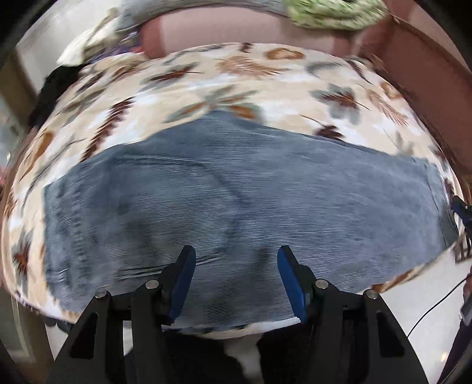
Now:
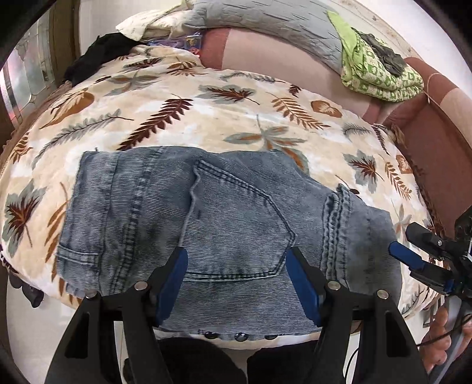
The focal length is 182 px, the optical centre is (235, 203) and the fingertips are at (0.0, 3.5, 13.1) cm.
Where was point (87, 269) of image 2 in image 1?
[64, 284]
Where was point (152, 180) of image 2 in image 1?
[84, 191]
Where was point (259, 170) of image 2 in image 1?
[188, 139]
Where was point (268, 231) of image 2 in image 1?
[208, 204]
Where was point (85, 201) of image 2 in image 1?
[50, 228]
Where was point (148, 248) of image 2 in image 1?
[95, 254]
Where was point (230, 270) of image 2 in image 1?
[165, 260]
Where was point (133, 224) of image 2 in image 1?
[79, 236]
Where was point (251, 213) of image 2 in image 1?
[184, 190]
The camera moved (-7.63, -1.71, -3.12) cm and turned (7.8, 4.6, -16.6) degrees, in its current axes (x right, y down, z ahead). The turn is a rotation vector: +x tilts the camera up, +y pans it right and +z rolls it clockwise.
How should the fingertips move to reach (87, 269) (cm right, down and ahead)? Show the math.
Same point in image 1: (64, 284)
Lens distortion: too large to triangulate
Depth ≈ 12.2 cm
Right of the camera ≈ -14.2 cm
Down from the camera ≈ 6.4 cm
From the fingertips = (right, down, depth) - fingertips = (-14.2, 6.4, 12.2) - (0.0, 3.5, 13.1) = (-14.2, 2.9, -0.9) cm
Would the fingertips close on that exact spot? no
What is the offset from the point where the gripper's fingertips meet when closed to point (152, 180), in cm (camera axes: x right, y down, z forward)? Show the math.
Same point in image 1: (84, 191)
Lens distortion: too large to triangulate
Depth ≈ 15.4 cm
Right of the camera ≈ -7.6 cm
Down from the camera ≈ -2.1 cm
From the fingertips = (right, down, depth) - fingertips = (-7.6, -2.1, 15.4) - (0.0, 3.5, 13.1) = (-7.6, -5.6, 2.3) cm
Would the fingertips close on that exact spot? no
